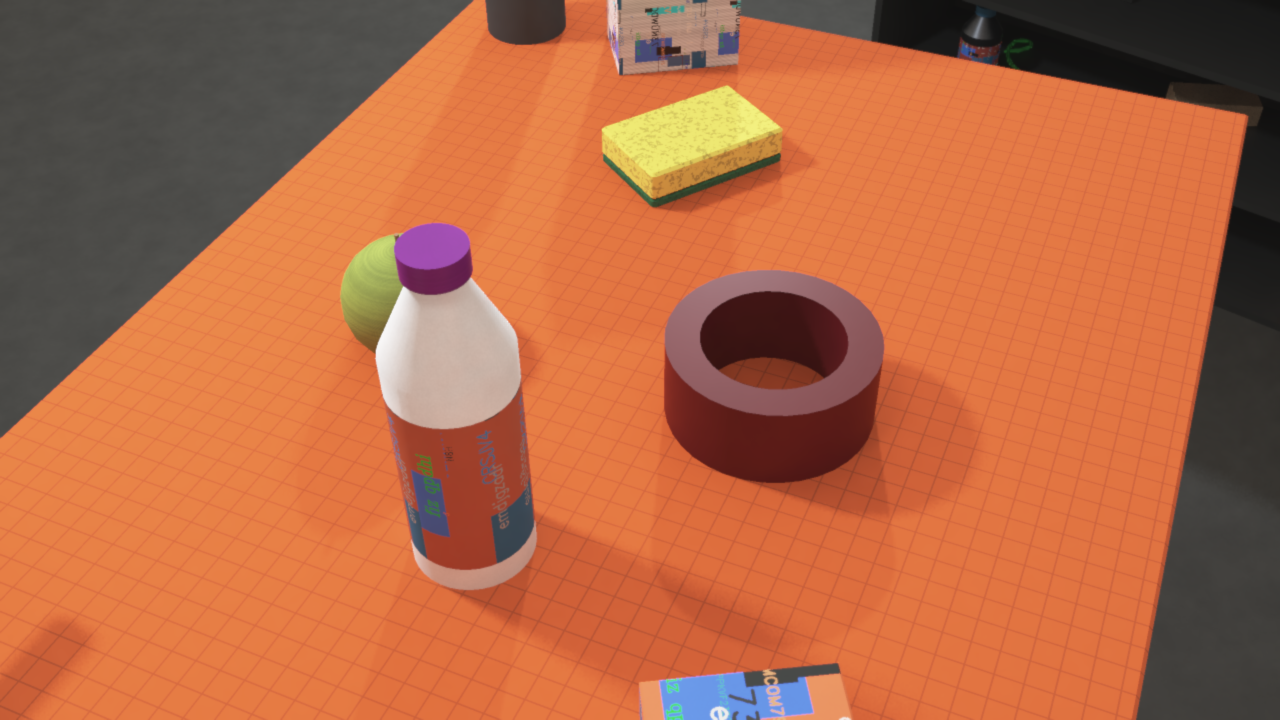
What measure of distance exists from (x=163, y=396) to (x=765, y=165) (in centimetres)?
40.2

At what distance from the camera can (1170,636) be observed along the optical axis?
1558mm

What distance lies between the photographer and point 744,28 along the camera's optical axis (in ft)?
3.359

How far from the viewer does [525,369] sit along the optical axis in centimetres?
74.6

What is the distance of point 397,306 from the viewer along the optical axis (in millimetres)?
551

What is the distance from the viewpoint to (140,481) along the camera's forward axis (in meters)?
0.688

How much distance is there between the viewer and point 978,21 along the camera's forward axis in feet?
6.637

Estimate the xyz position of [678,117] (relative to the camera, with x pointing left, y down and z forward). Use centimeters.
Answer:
(-2.5, -15.9, 88.5)

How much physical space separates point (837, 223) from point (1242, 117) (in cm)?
31.3

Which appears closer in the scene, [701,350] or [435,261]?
[435,261]

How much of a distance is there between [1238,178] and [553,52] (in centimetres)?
129.0

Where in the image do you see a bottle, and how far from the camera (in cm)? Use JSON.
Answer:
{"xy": [456, 416], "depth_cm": 55.7}

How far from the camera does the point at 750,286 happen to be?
72.2 cm

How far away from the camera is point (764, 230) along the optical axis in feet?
2.746

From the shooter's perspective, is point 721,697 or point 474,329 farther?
point 474,329

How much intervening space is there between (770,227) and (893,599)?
0.951ft

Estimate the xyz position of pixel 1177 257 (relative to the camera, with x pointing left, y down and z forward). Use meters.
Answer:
(-0.324, -0.062, 0.812)

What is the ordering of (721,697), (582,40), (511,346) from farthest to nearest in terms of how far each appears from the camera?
(582,40) → (511,346) → (721,697)
